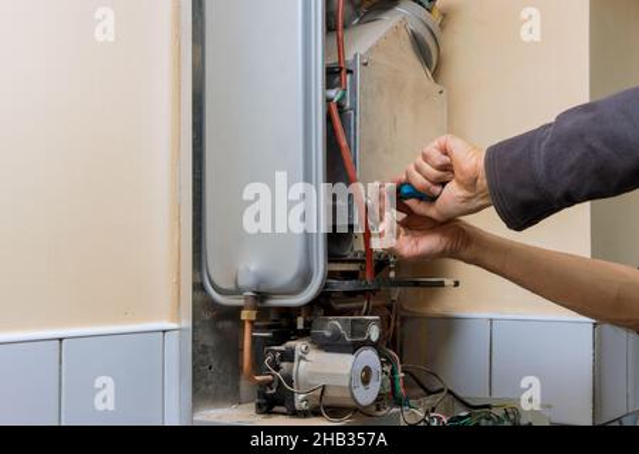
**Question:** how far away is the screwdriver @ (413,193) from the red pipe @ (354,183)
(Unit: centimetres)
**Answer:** approximately 7.8 centimetres

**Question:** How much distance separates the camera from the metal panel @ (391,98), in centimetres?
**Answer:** approximately 149.0 centimetres

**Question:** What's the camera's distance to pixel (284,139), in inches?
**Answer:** approximately 54.5 inches

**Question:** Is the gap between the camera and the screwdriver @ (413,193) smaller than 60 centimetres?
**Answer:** nope

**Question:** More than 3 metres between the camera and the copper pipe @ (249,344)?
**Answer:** nope

